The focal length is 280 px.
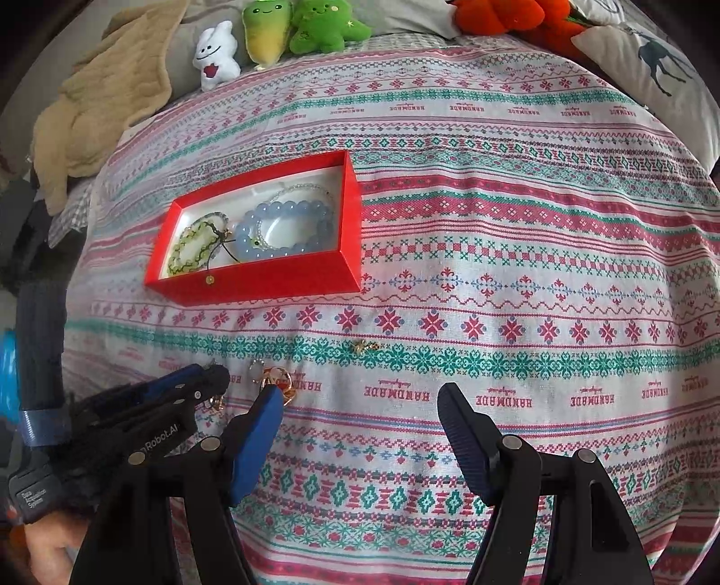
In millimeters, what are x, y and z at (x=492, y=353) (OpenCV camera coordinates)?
(88, 25, 171)

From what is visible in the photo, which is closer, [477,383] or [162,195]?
[477,383]

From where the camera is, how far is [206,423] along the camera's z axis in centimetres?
18.5

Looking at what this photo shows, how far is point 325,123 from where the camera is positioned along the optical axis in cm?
26.4

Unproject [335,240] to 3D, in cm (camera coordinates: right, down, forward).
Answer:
(-1.6, -4.8, 17.1)

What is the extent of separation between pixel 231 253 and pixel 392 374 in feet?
0.483

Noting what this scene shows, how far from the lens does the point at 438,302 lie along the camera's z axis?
0.180 meters

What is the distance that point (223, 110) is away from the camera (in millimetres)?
313

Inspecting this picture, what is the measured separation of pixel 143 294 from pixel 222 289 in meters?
0.140

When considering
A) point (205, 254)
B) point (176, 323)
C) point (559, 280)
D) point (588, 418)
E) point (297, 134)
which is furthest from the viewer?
point (297, 134)

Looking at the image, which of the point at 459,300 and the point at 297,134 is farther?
the point at 297,134

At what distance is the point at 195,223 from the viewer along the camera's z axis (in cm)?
21.5

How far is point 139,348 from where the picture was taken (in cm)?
22.5

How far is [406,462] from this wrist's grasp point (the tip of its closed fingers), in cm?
6.2

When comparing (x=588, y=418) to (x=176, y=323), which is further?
(x=176, y=323)

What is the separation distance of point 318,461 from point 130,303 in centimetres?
27.1

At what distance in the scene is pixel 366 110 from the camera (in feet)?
0.864

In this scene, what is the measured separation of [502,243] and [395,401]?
0.456ft

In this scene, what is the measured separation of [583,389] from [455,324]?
0.106m

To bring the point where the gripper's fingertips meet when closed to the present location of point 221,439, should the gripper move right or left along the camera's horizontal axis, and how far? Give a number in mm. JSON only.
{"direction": "left", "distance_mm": 46}

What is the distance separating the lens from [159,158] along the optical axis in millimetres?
338

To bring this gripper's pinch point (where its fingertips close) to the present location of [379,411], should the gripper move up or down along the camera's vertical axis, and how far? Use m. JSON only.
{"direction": "down", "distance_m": 0.023}

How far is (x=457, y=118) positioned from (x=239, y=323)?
0.310 meters

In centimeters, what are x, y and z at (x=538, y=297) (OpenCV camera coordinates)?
(12.6, -1.4, 16.8)

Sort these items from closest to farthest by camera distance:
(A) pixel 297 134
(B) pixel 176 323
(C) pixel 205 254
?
(C) pixel 205 254 → (B) pixel 176 323 → (A) pixel 297 134

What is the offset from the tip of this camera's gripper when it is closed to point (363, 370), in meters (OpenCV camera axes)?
(0.000, -0.001, 0.051)

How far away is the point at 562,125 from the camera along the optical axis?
0.649ft
